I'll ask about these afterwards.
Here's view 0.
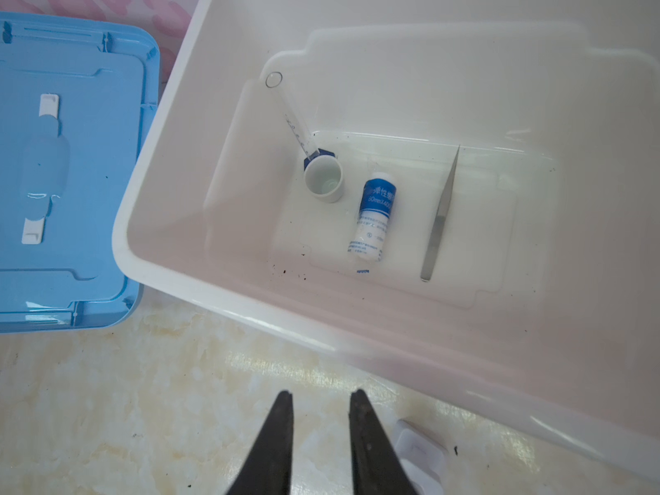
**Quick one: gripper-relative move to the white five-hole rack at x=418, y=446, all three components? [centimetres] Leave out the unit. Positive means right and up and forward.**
8.9, -16.6, 8.1

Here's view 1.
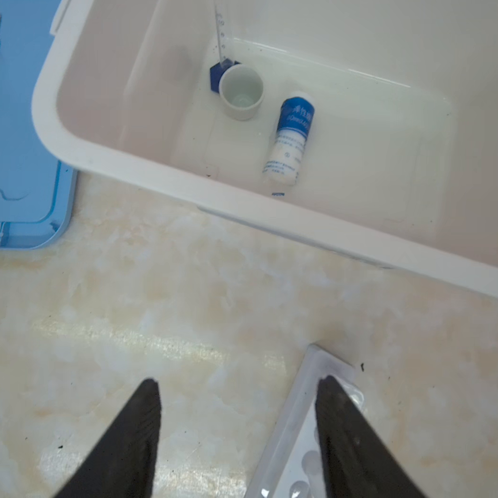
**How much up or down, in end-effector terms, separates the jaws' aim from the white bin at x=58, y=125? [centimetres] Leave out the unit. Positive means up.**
5.3

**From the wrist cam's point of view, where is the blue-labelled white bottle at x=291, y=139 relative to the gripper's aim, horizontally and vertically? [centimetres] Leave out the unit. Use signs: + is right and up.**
5.7, 0.9

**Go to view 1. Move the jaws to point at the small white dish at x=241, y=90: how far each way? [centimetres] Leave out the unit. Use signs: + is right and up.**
1.0, 4.5

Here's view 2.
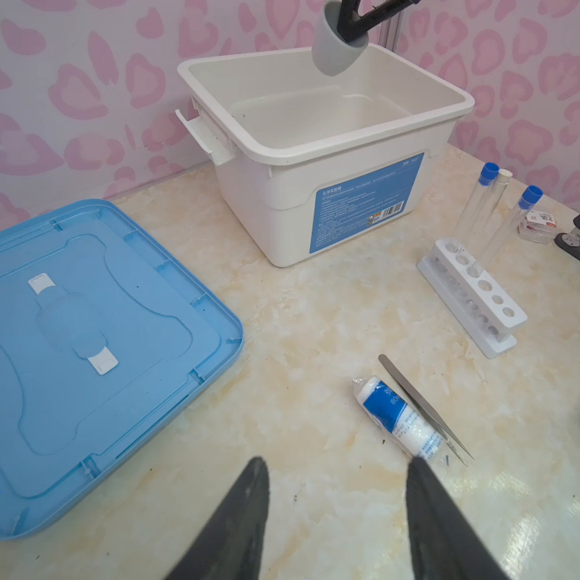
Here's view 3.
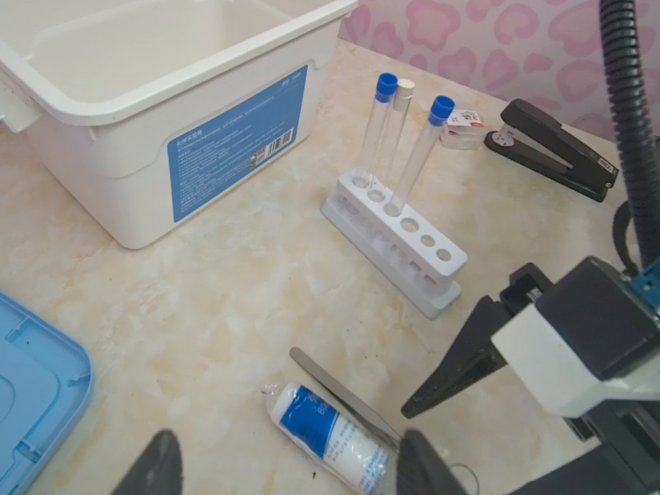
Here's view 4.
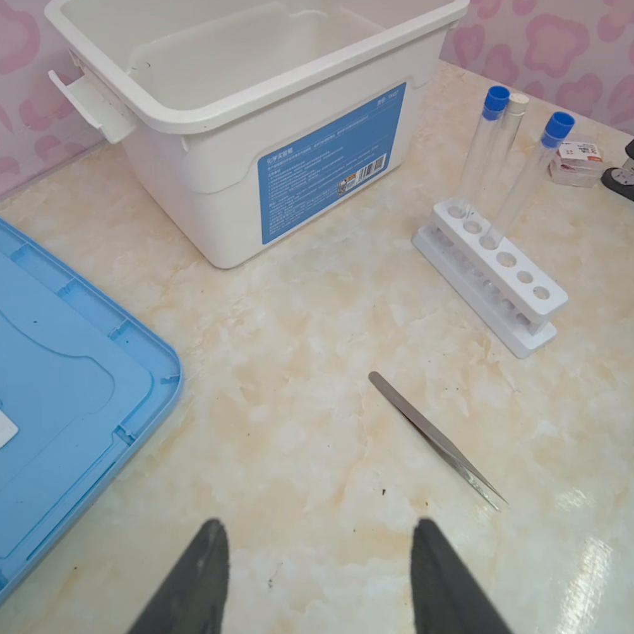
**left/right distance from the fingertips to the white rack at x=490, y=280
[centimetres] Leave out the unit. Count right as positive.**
16.0

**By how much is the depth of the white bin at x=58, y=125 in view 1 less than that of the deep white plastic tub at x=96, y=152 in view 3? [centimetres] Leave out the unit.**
15.9

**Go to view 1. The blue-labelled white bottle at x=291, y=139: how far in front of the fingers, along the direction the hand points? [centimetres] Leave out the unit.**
23.8

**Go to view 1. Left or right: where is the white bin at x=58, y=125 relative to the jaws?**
left

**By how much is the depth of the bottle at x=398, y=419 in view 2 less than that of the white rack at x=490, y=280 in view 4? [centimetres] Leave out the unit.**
6.9

